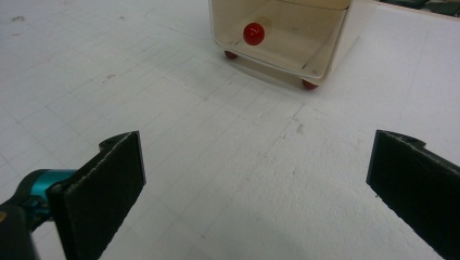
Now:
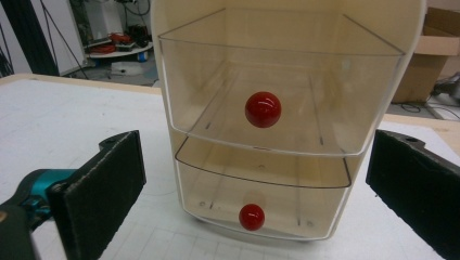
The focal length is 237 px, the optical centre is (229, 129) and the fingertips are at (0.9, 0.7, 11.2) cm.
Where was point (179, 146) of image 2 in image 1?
out of view
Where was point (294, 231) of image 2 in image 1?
[295, 70]
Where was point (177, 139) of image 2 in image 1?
out of view
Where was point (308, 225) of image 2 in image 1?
[312, 72]
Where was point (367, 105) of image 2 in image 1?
out of view
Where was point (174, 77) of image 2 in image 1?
out of view
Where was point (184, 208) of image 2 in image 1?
[214, 38]
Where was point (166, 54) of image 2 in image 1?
out of view
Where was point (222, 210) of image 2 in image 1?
[244, 48]
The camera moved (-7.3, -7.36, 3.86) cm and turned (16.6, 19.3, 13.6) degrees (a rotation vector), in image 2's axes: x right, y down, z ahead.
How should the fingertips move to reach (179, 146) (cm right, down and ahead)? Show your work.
In image 1: out of view, so can't triangulate
Estimated depth ≈ 16.5 cm
Right of the camera = (x - centre x) * depth / focal length = (179 - 229) * 16.5 / 237 = -3.5 cm
Down from the camera = (y - centre y) * depth / focal length = (146 - 129) * 16.5 / 237 = 1.2 cm
Offset = (right, down, depth) - fingertips = (-3.5, 1.2, 16.5) - (0.9, 0.7, 11.2) = (-4.4, 0.5, 5.3) cm
Between the fingers? no
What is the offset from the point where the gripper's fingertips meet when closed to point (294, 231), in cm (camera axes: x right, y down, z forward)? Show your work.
In image 1: (295, 70)
Lens distortion: small
Without the rotation = (295, 70) rotated by (-16.6, -19.3, -13.6) degrees = (206, 137)
Disparity in y = 137 - 231 = -94 px
Pixels from centre = 137 - 129 = 8 px
Depth = (focal length * move down - pixels from centre * move ahead) / disparity = (237 * (-7.36) - 8 * 3.86) / (-94) = (-1744.32 - 30.88) / (-94) = -1775.2 / (-94) = 18.9 cm
Right of the camera = (x - centre x) * depth / focal length = (294 - 229) * 18.9 / 237 = 5.2 cm
Down from the camera = (y - centre y) * depth / focal length = (231 - 129) * 18.9 / 237 = 8.1 cm
Offset = (right, down, depth) - fingertips = (5.2, 8.1, 18.9) - (0.9, 0.7, 11.2) = (4.3, 7.4, 7.7) cm
Between the fingers? no
